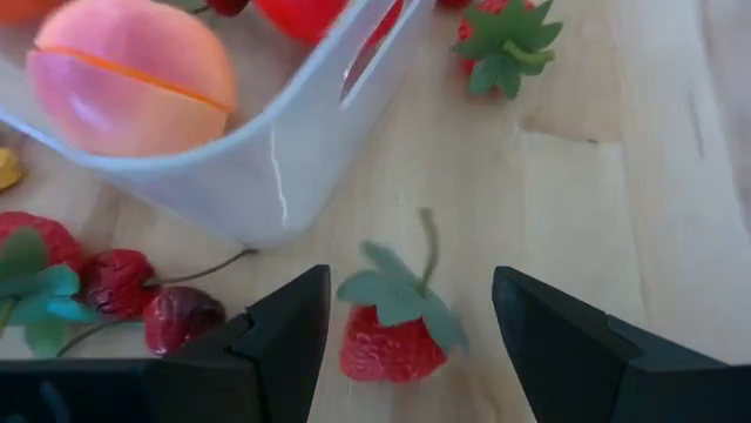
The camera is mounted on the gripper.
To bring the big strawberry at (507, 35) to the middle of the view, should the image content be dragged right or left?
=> left
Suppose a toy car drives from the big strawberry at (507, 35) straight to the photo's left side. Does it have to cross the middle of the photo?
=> yes
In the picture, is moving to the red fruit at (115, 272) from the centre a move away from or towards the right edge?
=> away from
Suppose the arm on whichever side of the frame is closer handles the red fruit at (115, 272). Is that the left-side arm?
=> yes
